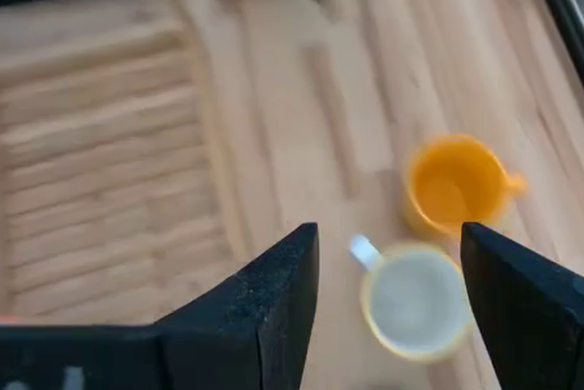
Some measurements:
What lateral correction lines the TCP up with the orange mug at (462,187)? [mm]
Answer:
right by 104 millimeters
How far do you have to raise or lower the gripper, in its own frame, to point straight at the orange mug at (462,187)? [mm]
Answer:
down by 120 millimeters
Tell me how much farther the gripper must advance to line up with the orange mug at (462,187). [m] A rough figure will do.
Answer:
approximately 0.31 meters
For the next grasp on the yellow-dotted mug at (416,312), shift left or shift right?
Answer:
right
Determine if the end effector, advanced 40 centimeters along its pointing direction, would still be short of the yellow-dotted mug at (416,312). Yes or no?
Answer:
no
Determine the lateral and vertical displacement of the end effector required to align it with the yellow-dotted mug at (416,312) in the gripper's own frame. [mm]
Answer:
right by 39 millimeters / down by 172 millimeters
